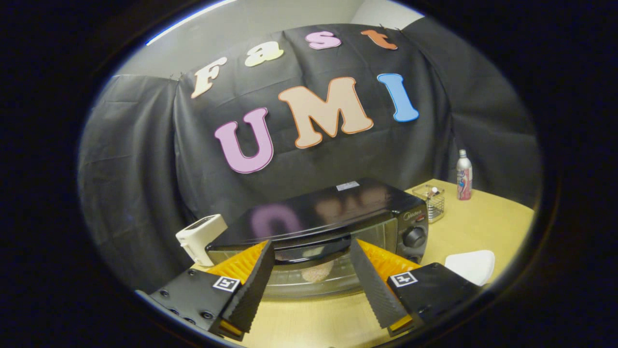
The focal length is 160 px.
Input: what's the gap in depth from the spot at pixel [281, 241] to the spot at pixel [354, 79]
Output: 14.8 inches
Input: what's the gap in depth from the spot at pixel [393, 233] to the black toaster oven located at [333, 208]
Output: 2.7 inches
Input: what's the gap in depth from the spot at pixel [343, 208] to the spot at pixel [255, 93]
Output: 14.4 inches
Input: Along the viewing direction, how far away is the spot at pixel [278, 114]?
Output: 23.7 inches
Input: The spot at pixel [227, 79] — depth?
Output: 23.0 inches
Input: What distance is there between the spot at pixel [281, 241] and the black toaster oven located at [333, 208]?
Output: 4.0 inches
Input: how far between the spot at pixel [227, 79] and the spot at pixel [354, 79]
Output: 25.9 inches
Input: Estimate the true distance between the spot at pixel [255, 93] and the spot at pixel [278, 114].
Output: 7.5 inches
